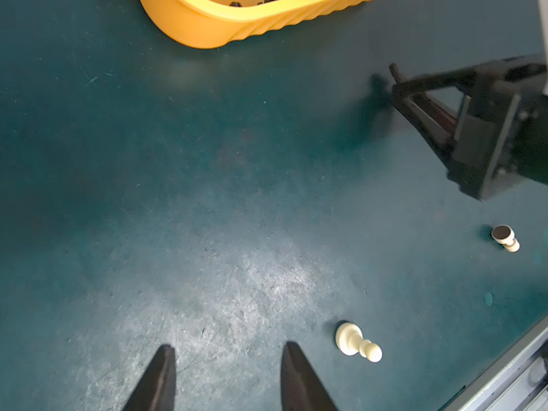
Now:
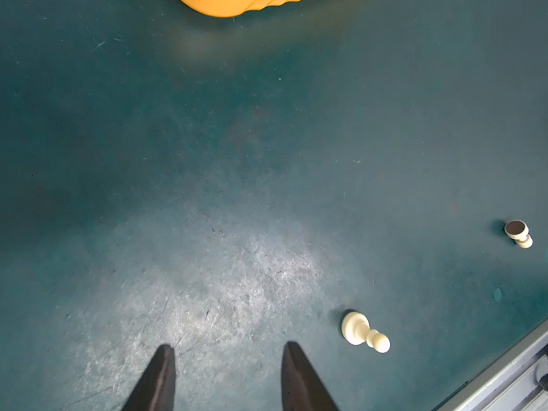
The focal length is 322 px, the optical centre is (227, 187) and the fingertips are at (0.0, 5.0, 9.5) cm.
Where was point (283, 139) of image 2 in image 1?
[270, 159]
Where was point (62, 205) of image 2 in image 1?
[60, 233]
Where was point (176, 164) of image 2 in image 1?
[168, 188]
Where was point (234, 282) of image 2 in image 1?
[228, 299]
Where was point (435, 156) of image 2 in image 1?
[418, 167]
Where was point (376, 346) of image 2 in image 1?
[369, 356]
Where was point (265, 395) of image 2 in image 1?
[263, 409]
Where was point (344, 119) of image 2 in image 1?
[328, 136]
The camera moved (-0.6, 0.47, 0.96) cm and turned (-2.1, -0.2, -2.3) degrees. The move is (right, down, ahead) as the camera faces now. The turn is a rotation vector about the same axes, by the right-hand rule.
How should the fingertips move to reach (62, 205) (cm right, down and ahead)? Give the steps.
Match in image 1: (60, 233)
Lens distortion: small
Without the rotation = (60, 233) rotated by (2.1, 0.2, 2.3) degrees = (61, 214)
Disparity in y = 214 - 205 = 9 px, too small to triangulate
Depth by eye ~ 17.3 cm
Right of the camera = (x - centre x) * depth / focal length = (62 - 227) * 17.3 / 322 = -8.9 cm
Down from the camera = (y - centre y) * depth / focal length = (205 - 187) * 17.3 / 322 = 1.0 cm
From the fingertips = (right, down, depth) - fingertips = (-8.9, 1.0, 17.3) - (0.0, 5.0, 9.5) = (-8.9, -4.0, 7.8) cm
Between the fingers? no
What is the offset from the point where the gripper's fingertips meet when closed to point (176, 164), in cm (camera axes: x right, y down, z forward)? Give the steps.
Match in image 1: (168, 188)
Lens distortion: small, but non-square pixels can throw off triangulation
Depth by eye ~ 19.4 cm
Right of the camera = (x - centre x) * depth / focal length = (176 - 227) * 19.4 / 322 = -3.1 cm
Down from the camera = (y - centre y) * depth / focal length = (164 - 187) * 19.4 / 322 = -1.4 cm
From the fingertips = (right, down, depth) - fingertips = (-3.1, -1.4, 19.4) - (0.0, 5.0, 9.5) = (-3.1, -6.4, 9.9) cm
Between the fingers? no
